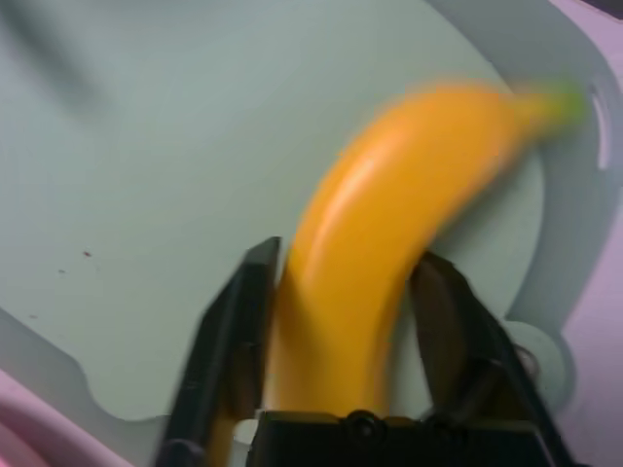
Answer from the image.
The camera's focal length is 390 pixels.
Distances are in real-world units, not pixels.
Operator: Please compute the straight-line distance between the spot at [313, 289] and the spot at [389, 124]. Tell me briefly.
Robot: Roughly 2.0 inches.
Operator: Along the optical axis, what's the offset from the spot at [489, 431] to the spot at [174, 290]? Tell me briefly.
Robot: Something like 3.4 inches.
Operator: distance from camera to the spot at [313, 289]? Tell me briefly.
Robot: 4.1 inches.
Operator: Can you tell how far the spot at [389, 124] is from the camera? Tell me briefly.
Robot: Maybe 4.1 inches.
